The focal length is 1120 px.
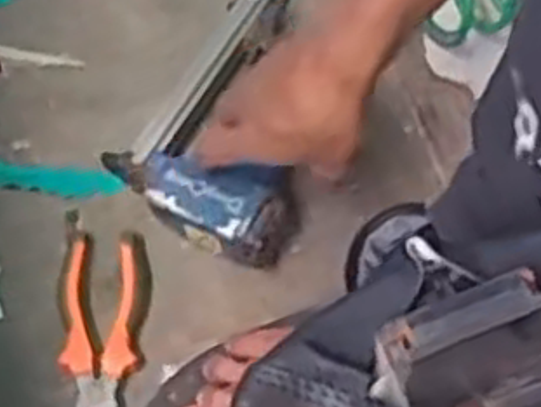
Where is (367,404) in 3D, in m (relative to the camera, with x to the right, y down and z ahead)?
(0.032, 0.065, 0.360)

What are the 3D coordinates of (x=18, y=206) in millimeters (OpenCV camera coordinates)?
(-176, 2, 779)

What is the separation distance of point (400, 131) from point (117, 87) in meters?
0.216

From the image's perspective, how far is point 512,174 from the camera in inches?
18.10

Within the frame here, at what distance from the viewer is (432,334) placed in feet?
1.116

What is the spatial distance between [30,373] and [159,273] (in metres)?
0.109

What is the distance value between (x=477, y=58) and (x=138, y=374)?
14.07 inches

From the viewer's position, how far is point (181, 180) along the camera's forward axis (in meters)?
0.756

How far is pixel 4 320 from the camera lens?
0.747 m

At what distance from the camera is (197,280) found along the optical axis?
769 mm

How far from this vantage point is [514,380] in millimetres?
364

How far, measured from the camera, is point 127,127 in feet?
2.717

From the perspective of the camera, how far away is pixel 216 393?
0.686m

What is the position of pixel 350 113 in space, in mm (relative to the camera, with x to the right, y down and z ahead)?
(44, -49, 616)

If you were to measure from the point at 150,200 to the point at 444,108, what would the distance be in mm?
238

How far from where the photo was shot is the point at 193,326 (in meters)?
0.754

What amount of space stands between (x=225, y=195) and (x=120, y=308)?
10.1cm
